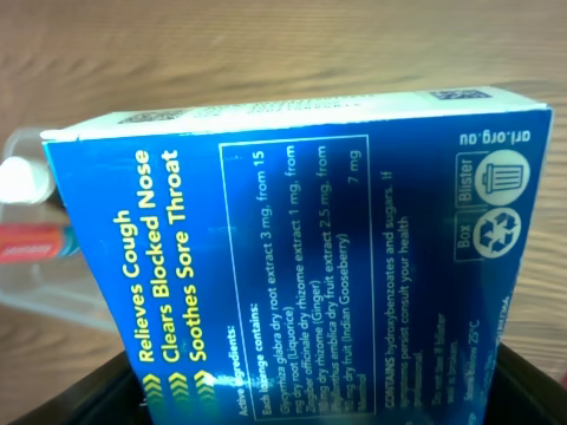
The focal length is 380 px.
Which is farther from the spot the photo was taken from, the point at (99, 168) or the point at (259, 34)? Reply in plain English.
Depth comparison of the point at (99, 168) and the point at (259, 34): the farther is the point at (259, 34).
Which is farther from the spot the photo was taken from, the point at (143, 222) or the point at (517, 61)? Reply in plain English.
Depth comparison of the point at (143, 222) and the point at (517, 61): the farther is the point at (517, 61).
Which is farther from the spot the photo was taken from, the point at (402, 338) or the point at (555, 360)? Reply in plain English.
Depth comparison of the point at (402, 338) and the point at (555, 360): the farther is the point at (555, 360).
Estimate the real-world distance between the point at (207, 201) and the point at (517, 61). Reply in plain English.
In the real scene, the point at (207, 201) and the point at (517, 61) are separated by 329 mm, point to point.
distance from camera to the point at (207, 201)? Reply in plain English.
The z-distance from the camera to the point at (207, 201) is 63 mm.
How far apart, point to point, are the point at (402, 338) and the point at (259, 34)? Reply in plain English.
The 3D distance between the point at (402, 338) and the point at (259, 34) comes to 347 mm.
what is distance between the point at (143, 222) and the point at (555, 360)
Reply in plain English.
The vector from the point at (143, 222) to the point at (555, 360) has a length of 338 mm.
